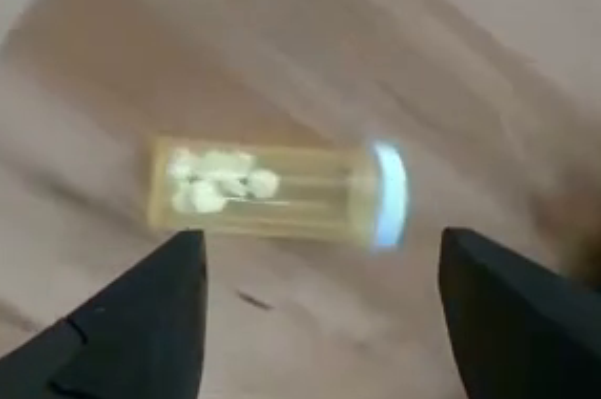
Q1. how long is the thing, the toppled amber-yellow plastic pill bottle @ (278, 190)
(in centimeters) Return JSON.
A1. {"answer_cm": 7.3}

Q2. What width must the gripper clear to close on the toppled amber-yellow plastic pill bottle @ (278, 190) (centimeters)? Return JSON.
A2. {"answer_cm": 2.7}

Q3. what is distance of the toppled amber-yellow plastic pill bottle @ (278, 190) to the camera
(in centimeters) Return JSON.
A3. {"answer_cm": 19.1}

